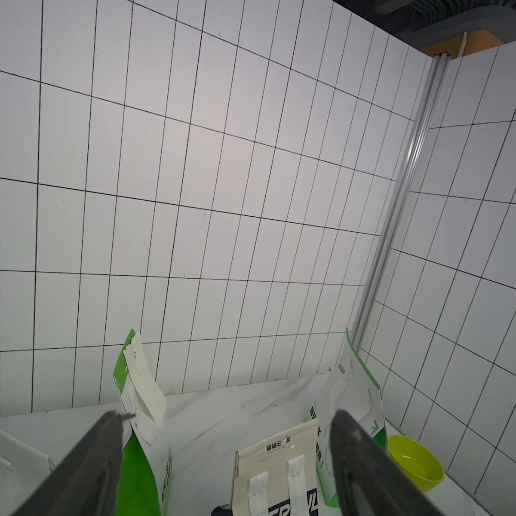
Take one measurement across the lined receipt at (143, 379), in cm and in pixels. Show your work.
Physical size ≈ 12.8 cm
Opposite edges: (129, 344), (161, 421)
Apparent size = √((161 - 129)² + (421 - 344)²) = 83 px
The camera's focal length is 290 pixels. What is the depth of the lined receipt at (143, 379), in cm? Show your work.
Depth = focal length · physical size / apparent size = 290 · 12.8 / 83 = 44.7 cm
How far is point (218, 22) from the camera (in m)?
0.57
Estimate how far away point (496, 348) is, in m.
0.66
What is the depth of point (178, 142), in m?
0.60
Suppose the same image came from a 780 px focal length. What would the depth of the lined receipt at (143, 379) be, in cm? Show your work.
Depth = focal length · physical size / apparent size = 780 · 12.8 / 83 = 120.3 cm
